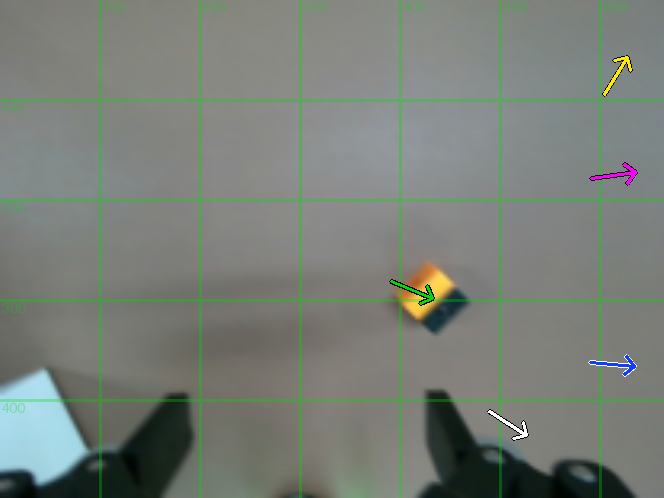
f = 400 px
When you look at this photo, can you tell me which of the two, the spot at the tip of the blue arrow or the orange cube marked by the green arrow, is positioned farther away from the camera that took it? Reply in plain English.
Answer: The spot at the tip of the blue arrow lies farther out.
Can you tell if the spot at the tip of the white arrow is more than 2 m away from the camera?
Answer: Nope.
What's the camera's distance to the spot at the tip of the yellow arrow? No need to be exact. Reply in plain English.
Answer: It's roughly 0.59 m from the lens.
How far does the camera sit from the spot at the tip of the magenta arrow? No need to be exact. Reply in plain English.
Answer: The spot at the tip of the magenta arrow sits about 0.61 m away.
